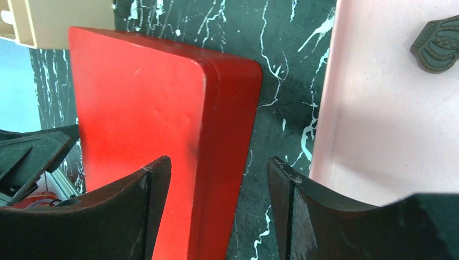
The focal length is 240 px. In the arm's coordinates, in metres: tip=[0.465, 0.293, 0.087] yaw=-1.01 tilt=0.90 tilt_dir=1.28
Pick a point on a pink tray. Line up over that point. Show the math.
Pink tray: at (386, 156)
Where the gripper would land: (269, 138)
Offset right in the picture ≈ 0.084 m
Offset up in the picture ≈ 0.003 m
Picture right, in the arm's axes = (cos(yaw), sin(yaw)) = (cos(-1.01), sin(-1.01)) = (0.532, -0.847)
Picture up, in the arm's axes = (-sin(yaw), cos(yaw)) = (0.847, 0.532)
Move = offset right * picture right + offset up * picture up = 0.084 * (0.532, -0.847) + 0.003 * (0.847, 0.532) = (0.047, -0.070) m
Target = tip + move = (0.465, 0.293) + (0.047, -0.070) = (0.512, 0.223) m
Length of the move = sqrt(0.047^2 + (-0.070)^2) = 0.084 m
Already lined up (within 0.02 m)? 0.084 >= 0.02, so no
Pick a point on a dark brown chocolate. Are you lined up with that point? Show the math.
Dark brown chocolate: at (434, 49)
Where the gripper would land: (269, 138)
Offset right in the picture ≈ 0.097 m
Offset up in the picture ≈ 0.066 m
Picture right, in the arm's axes = (cos(yaw), sin(yaw)) = (cos(-1.01), sin(-1.01)) = (0.532, -0.847)
Picture up, in the arm's axes = (-sin(yaw), cos(yaw)) = (0.847, 0.532)
Move = offset right * picture right + offset up * picture up = 0.097 * (0.532, -0.847) + 0.066 * (0.847, 0.532) = (0.108, -0.047) m
Target = tip + move = (0.465, 0.293) + (0.108, -0.047) = (0.573, 0.246) m
Length of the move = sqrt(0.108^2 + (-0.047)^2) = 0.118 m
Lined up (within 0.02 m)? 0.118 >= 0.02, so no
